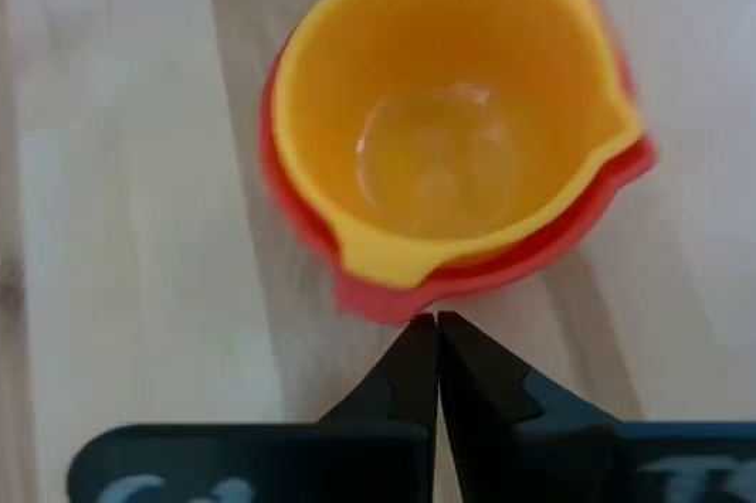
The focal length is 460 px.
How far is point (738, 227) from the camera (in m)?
0.142
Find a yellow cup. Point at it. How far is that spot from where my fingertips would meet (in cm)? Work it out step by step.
Where the fingertips would meet: pixel (434, 333), depth ≈ 11.0 cm
Yellow cup: pixel (454, 114), depth ≈ 13.8 cm
Ahead = object depth - fingertip depth = 13.8 - 11.0 = 2.8 cm
Right of the fingertips ≈ 0.9 cm
Down from the fingertips ≈ -6.1 cm
Straight-line distance = √(ahead² + right² + down²) = √(2.8² + 0.9² + (-6.1)²) = 6.8 cm
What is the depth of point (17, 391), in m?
0.158
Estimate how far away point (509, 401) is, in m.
0.064
